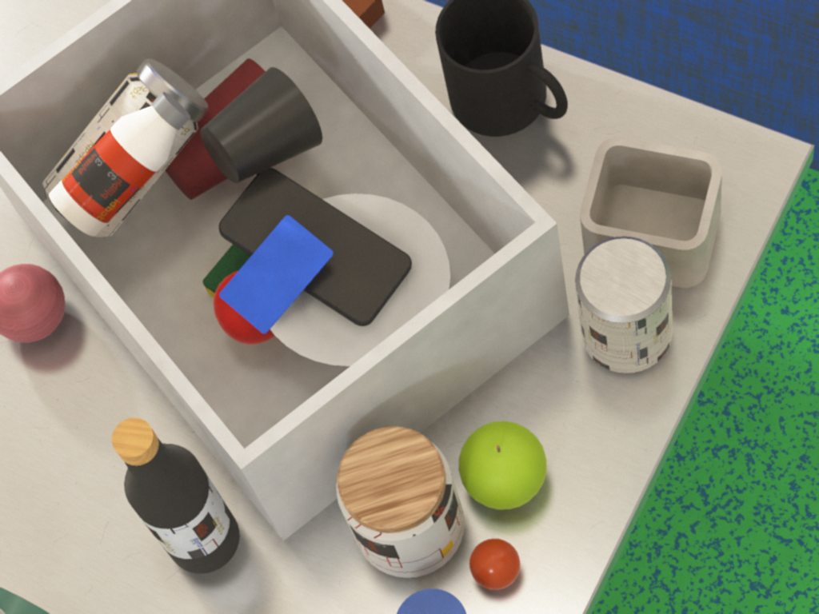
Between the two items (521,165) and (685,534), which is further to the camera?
(685,534)

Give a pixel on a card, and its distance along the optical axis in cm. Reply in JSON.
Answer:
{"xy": [276, 274], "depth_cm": 163.4}

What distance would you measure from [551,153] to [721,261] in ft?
0.582

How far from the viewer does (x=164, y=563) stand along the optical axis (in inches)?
64.94

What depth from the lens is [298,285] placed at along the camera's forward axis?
162.7cm

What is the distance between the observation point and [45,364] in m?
1.736

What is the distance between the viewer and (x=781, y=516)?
2.280m

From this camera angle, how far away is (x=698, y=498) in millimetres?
2301

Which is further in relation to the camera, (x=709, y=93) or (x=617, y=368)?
(x=709, y=93)

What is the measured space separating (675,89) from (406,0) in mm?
681

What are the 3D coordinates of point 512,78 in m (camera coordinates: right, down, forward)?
(0.085, -0.189, 1.692)

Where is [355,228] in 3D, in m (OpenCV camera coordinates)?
(-0.044, -0.064, 1.657)

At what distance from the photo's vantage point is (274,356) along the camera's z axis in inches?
67.29

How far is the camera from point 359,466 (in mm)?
1533

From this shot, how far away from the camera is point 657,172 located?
169.7 cm

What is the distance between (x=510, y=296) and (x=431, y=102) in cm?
16.4

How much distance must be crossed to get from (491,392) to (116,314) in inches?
12.59

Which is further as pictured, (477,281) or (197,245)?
(197,245)
